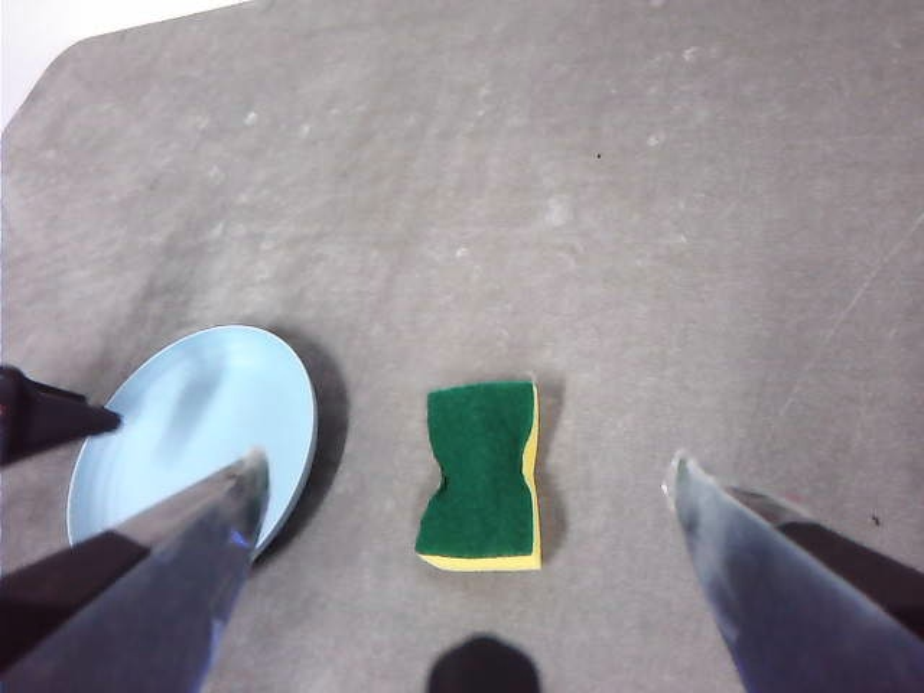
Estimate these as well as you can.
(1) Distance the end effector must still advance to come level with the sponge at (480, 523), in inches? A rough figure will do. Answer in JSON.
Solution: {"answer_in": 7}
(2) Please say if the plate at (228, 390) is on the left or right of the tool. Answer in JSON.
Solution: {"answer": "left"}
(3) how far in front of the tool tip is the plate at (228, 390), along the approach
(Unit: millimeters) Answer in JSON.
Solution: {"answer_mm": 324}
